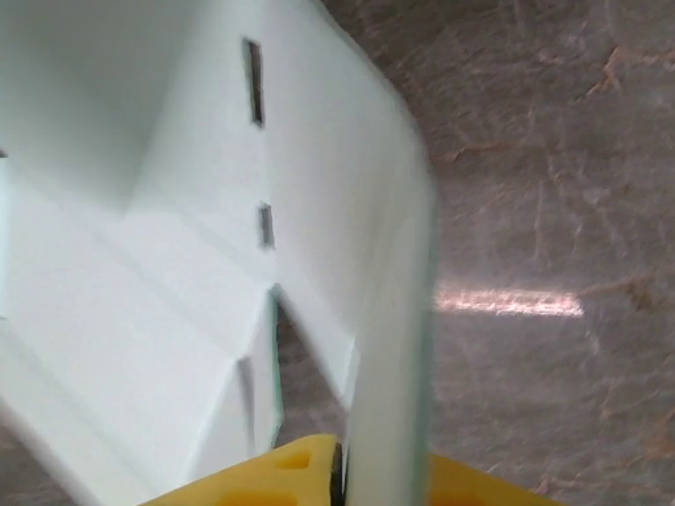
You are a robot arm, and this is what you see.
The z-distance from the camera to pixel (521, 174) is 16 cm.
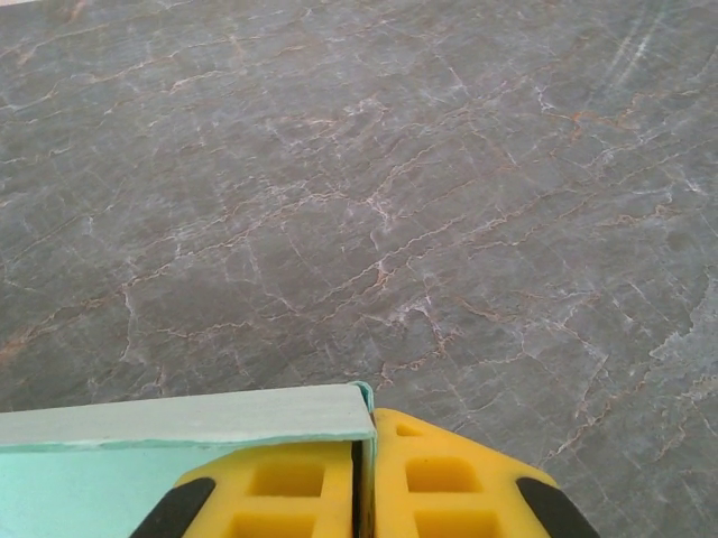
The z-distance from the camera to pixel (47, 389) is 21 cm.
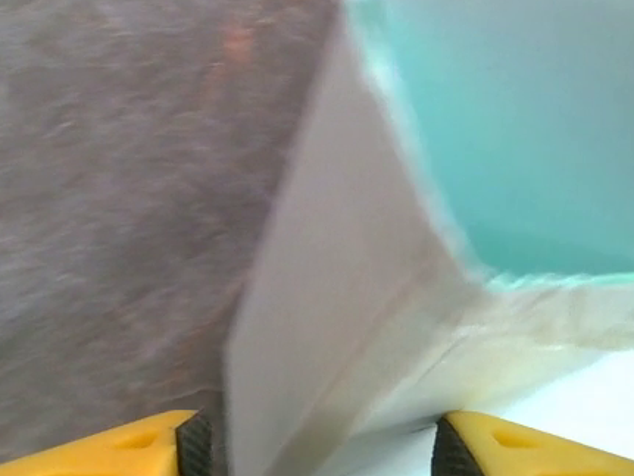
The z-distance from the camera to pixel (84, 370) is 13 cm.
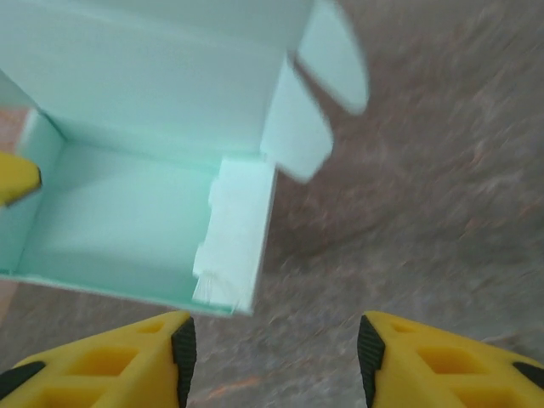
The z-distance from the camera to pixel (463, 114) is 25 cm.
